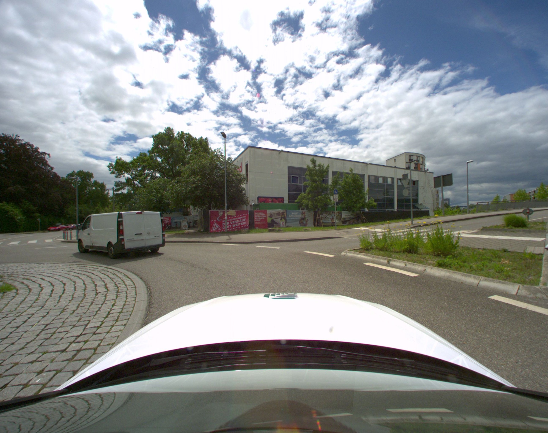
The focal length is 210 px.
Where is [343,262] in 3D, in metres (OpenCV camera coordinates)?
(2.03, 1.44, 6.31)

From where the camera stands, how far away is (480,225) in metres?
13.9

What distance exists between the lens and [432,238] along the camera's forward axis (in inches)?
254

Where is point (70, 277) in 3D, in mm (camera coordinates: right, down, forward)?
(-5775, 1720, 5725)

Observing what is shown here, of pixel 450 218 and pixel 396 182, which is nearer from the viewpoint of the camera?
pixel 450 218

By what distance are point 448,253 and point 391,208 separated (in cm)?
3633

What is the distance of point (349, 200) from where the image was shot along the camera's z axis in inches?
1032

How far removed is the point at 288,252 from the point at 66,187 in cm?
7283

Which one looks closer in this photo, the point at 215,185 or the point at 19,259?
the point at 19,259

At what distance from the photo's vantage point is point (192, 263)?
23.2ft

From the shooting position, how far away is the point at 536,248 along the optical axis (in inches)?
265

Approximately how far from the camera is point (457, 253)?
6.18m

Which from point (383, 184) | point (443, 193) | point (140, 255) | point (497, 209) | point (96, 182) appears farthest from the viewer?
point (96, 182)

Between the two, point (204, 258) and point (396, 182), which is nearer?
point (204, 258)

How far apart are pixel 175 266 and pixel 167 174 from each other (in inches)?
1289

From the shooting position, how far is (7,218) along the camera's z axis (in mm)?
38789

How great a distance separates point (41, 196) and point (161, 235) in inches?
2699

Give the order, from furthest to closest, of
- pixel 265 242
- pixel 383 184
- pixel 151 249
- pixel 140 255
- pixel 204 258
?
pixel 383 184
pixel 265 242
pixel 140 255
pixel 151 249
pixel 204 258

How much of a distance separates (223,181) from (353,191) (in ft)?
54.5

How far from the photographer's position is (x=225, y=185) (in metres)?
17.3

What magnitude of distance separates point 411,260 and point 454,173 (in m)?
22.1

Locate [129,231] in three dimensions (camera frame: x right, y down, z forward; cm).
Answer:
(-584, 61, 805)

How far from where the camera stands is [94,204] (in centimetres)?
7181
